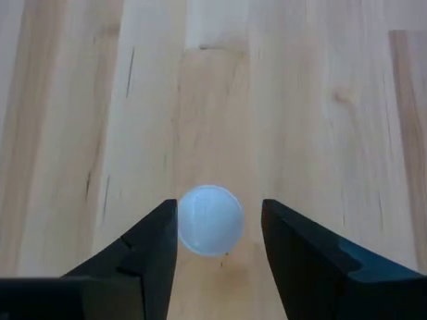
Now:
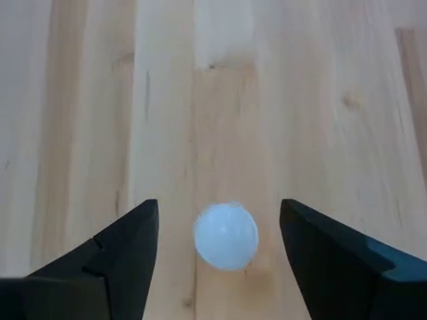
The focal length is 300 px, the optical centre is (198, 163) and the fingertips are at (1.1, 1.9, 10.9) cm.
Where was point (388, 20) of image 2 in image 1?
[382, 20]
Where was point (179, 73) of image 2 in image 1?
[167, 52]
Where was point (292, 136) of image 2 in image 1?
[279, 128]
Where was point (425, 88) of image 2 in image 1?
[413, 91]
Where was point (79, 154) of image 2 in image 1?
[49, 130]
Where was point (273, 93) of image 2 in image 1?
[264, 82]
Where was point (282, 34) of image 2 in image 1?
[277, 23]
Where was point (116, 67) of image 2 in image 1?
[98, 39]
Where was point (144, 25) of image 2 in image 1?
out of view
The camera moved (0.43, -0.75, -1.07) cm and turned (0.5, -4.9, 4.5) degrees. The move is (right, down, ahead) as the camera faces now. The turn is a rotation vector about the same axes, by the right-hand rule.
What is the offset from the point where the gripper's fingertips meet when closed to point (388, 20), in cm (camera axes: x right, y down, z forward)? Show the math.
Same point in image 1: (382, 20)
Lens distortion: small
Corrected for the turn = (382, 20) rotated by (-0.5, 4.9, -4.5) degrees = (406, -1)
Parallax in y = -1 - 20 = -21 px
Pixels from centre = -1 - 163 = -164 px
Depth = (focal length · move down - pixels from centre · move ahead) / parallax = (300 · (-0.75) - (-164) · (-1.07)) / (-21) = (-225 - 175.48) / (-21) = -400.48 / (-21) = 19.1 cm
Right of the camera ≈ 12.3 cm
Down from the camera ≈ -9.2 cm
From the fingertips = (right, down, depth) - fingertips = (12.3, -9.2, 19.1) - (1.1, 1.9, 10.9) = (11.2, -11.1, 8.2) cm
If I closed now, would that point be between the fingertips? no
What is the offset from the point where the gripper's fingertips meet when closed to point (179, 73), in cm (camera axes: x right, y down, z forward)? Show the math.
Same point in image 1: (167, 52)
Lens distortion: small
Corrected for the turn = (167, 52) rotated by (-0.5, 4.9, -4.5) degrees = (184, 57)
Parallax in y = 57 - 73 = -16 px
Pixels from centre = 57 - 163 = -106 px
Depth = (focal length · move down - pixels from centre · move ahead) / parallax = (300 · (-0.75) - (-106) · (-1.07)) / (-16) = (-225 - 113.42) / (-16) = -338.42 / (-16) = 21.2 cm
Right of the camera = (x - centre x) · depth / focal length = (179 - 198) · 21.2 / 300 = -1.3 cm
Down from the camera = (y - centre y) · depth / focal length = (73 - 163) · 21.2 / 300 = -6.4 cm
From the fingertips = (right, down, depth) - fingertips = (-1.3, -6.4, 21.2) - (1.1, 1.9, 10.9) = (-2.4, -8.3, 10.3) cm
If I closed now, would that point be between the fingertips? no
